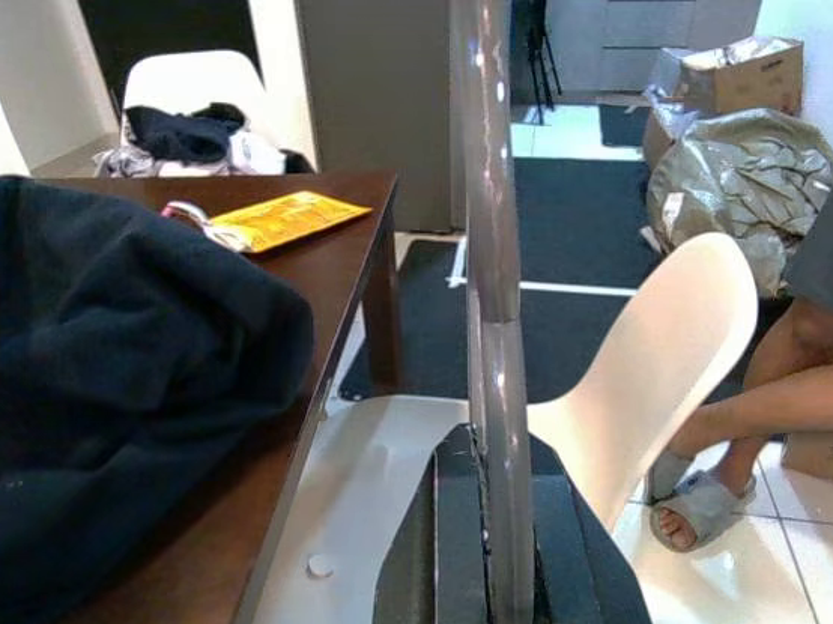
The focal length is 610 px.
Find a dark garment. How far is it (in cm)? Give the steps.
Pixel: (193, 139)
Endpoints: (133, 135), (234, 133)
Apparent size = sqrt((234 - 133)**2 + (135 - 133)**2) = 101 px
Real size ~ 18.2 cm
Depth = focal length * real size / apparent size = 610 * 18.2 / 101 = 109.9 cm
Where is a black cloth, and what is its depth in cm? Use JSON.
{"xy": [122, 346], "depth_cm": 28.7}
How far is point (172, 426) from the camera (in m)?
0.308
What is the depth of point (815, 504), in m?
1.150
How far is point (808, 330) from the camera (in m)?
0.958
